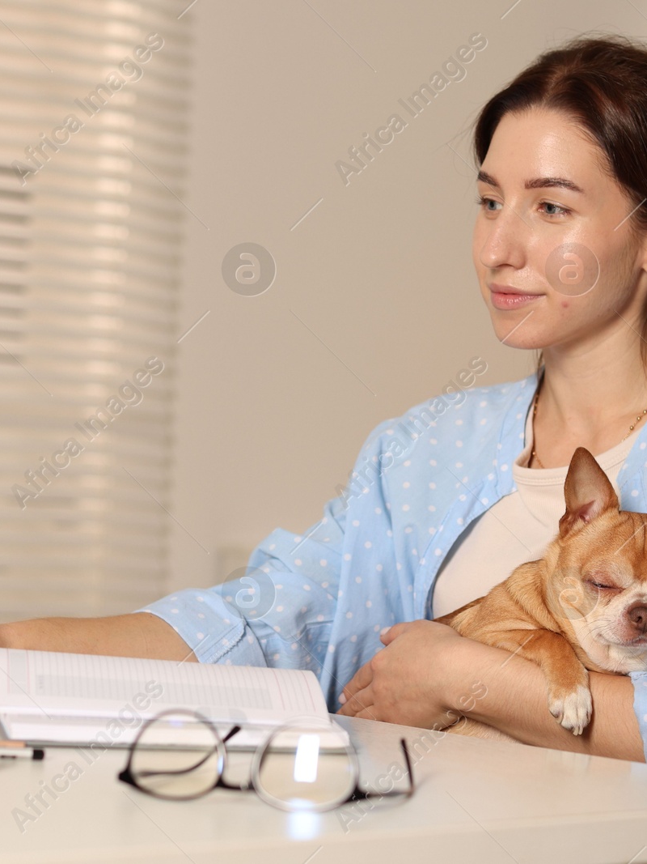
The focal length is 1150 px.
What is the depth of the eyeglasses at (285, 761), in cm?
75.8
